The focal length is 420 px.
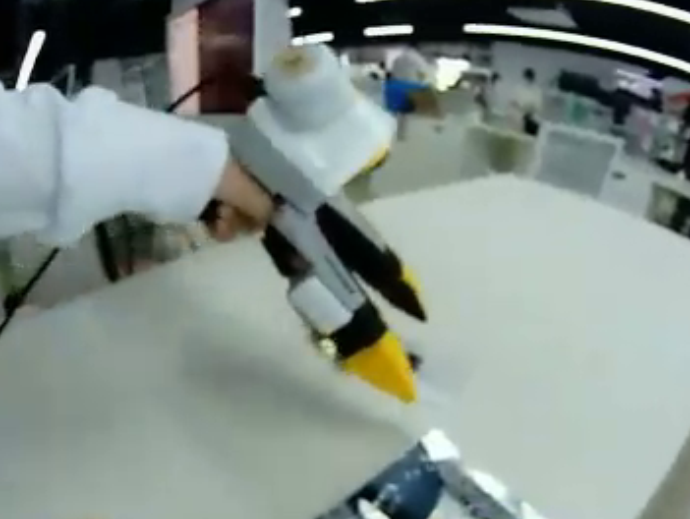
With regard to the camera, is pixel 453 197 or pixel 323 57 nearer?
pixel 323 57

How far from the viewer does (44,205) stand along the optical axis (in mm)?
167

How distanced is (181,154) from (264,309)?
19.9cm

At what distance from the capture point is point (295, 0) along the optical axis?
4.243 m

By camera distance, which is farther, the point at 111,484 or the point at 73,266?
the point at 73,266

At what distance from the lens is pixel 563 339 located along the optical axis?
0.342m

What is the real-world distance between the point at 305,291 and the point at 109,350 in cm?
20.9

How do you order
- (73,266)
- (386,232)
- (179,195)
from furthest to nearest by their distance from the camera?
(73,266) → (386,232) → (179,195)

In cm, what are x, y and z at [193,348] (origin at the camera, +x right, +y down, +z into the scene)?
(-12.3, 7.1, 31.7)

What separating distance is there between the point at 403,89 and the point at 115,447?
2.968 meters

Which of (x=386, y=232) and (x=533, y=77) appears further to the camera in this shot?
(x=533, y=77)

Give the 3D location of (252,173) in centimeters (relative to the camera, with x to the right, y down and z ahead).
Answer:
(-4.9, -4.8, 22.5)

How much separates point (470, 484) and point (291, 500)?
10.0 cm

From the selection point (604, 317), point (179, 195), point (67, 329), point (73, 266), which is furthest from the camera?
point (73, 266)

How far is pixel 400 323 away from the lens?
35.8 centimetres

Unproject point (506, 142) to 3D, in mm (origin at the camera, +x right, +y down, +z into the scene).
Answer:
(1052, -782, 2491)

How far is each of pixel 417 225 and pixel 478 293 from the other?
0.679 feet

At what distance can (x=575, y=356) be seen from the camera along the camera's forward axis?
1.045ft

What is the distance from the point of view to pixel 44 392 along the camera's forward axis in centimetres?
25.5

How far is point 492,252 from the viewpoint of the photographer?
51.7cm

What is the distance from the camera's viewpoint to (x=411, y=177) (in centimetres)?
281.9

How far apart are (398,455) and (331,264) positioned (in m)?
0.117

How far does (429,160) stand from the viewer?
2676mm
